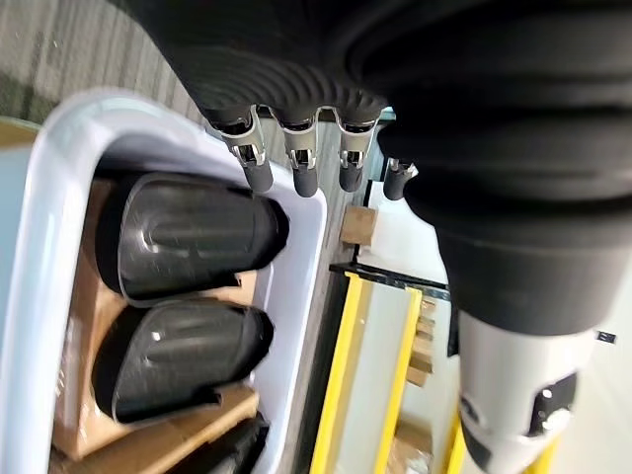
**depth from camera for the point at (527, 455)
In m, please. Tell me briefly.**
Approximately 0.066 metres.

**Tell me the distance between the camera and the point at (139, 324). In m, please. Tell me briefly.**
I'd estimate 0.304 metres.

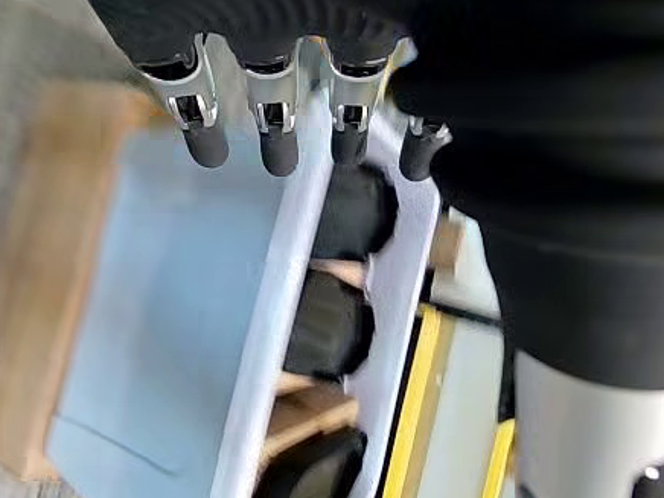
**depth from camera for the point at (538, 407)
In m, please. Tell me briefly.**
Approximately 0.067 metres.

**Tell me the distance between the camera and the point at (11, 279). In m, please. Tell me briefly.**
I'd estimate 0.523 metres.

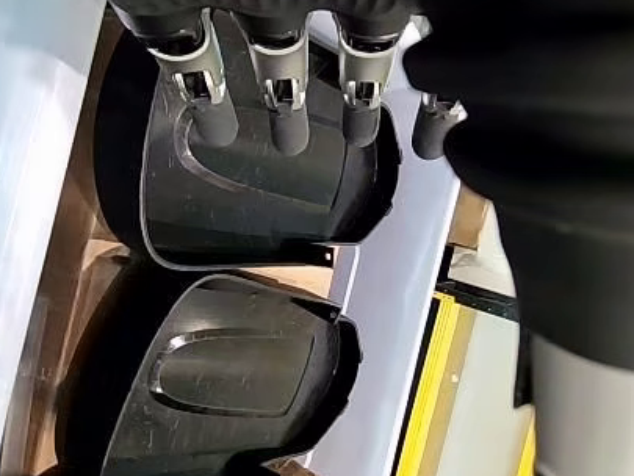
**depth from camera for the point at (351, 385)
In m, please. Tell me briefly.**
Approximately 0.496 metres.

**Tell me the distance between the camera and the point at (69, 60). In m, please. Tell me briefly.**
I'd estimate 0.133 metres.

